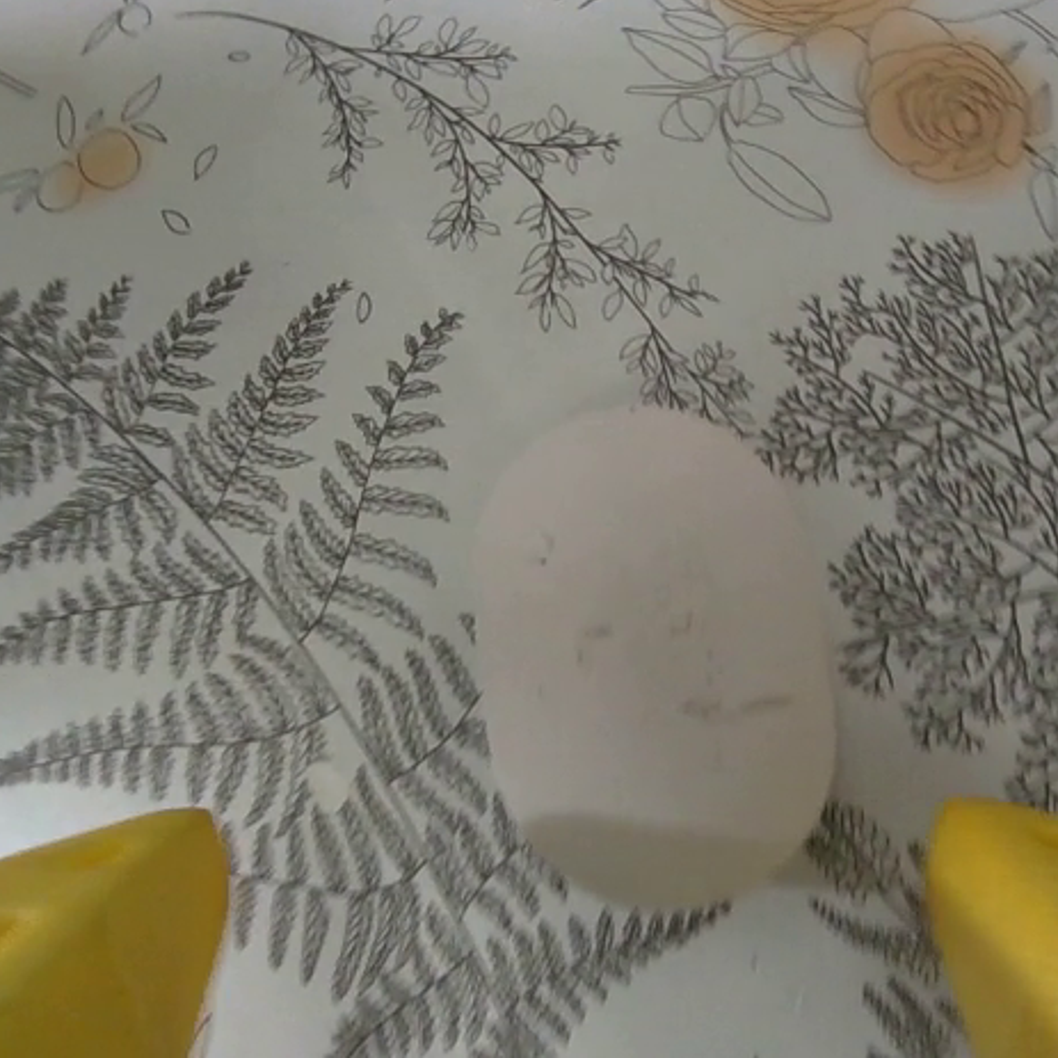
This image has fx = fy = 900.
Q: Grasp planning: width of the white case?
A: Width-wise, the white case comes in at 5 cm.
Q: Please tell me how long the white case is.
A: At full length, the white case measures close to 7 cm.
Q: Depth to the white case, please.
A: Along the camera's viewing axis, the white case is 13 cm out.
